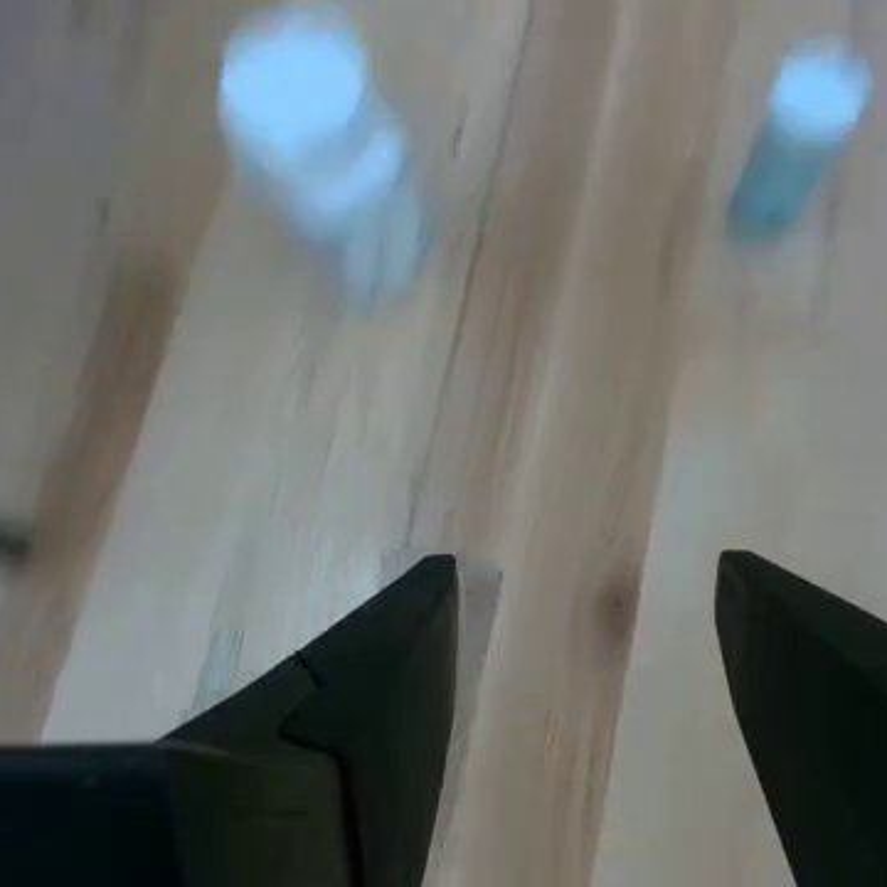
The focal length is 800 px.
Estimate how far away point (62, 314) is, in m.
0.282
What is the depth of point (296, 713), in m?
0.064
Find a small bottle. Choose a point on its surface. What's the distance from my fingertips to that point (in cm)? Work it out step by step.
Where the fingertips would meet: at (587, 591), depth ≈ 11.0 cm
Small bottle: at (316, 139), depth ≈ 20.4 cm
Forward = object depth - fingertip depth = 20.4 - 11.0 = 9.4 cm
Right of the fingertips ≈ -6.0 cm
Down from the fingertips ≈ -9.9 cm
Straight-line distance = √(forward² + right² + down²) = √(9.4² + (-6.0)² + (-9.9)²) = 14.9 cm
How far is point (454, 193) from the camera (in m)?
0.291
